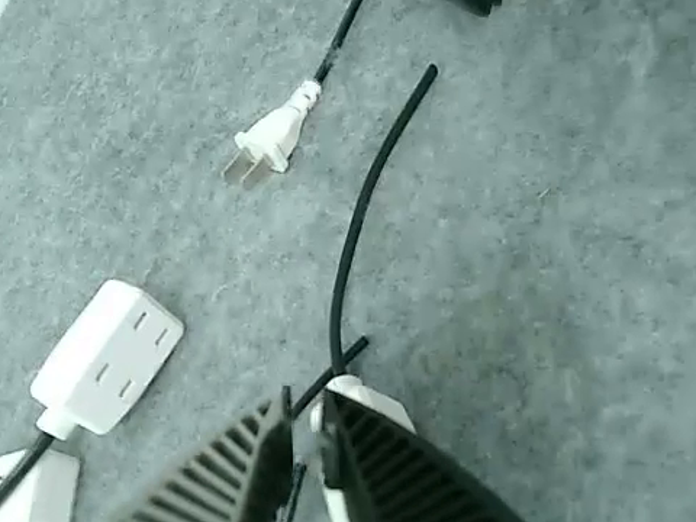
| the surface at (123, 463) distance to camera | 20.3 centimetres |
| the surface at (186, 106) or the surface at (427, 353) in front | The surface at (427, 353) |
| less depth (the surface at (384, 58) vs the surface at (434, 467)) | The surface at (434, 467) |
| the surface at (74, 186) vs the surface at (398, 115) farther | The surface at (74, 186) |
